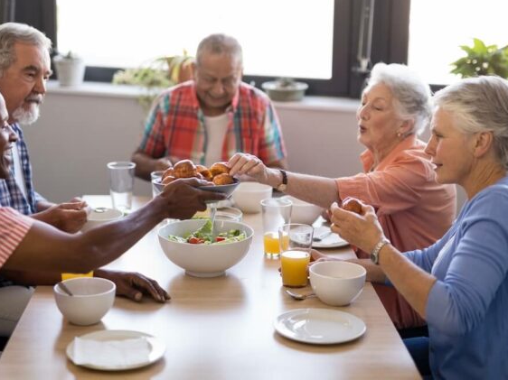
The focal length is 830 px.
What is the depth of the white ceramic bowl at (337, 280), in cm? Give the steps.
Opposite edges: (308, 278), (366, 278)
Actual size ≈ 14.3 cm
Size in pixels = 366 - 308 = 58 px
Distance from the camera = focal length * actual size / size in pixels = 830 * 14.3 / 58 = 204.6 cm
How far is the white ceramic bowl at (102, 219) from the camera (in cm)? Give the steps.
Opposite edges: (81, 229), (123, 214)
Actual size ≈ 13.8 cm
Size in pixels = sqrt((123 - 81)^2 + (229 - 214)^2) = 45 px
Distance from the camera = focal length * actual size / size in pixels = 830 * 13.8 / 45 = 254.5 cm
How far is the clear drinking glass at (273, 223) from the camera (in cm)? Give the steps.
Opposite edges: (271, 197), (276, 258)
Actual size ≈ 18.7 cm
Size in pixels = sqrt((276 - 271)^2 + (258 - 197)^2) = 61 px
Distance from the camera = focal length * actual size / size in pixels = 830 * 18.7 / 61 = 254.4 cm
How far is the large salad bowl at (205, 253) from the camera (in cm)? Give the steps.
Opposite edges: (158, 238), (253, 241)
Actual size ≈ 25.5 cm
Size in pixels = sqrt((253 - 158)^2 + (241 - 238)^2) = 95 px
Distance from the camera = focal length * actual size / size in pixels = 830 * 25.5 / 95 = 222.8 cm
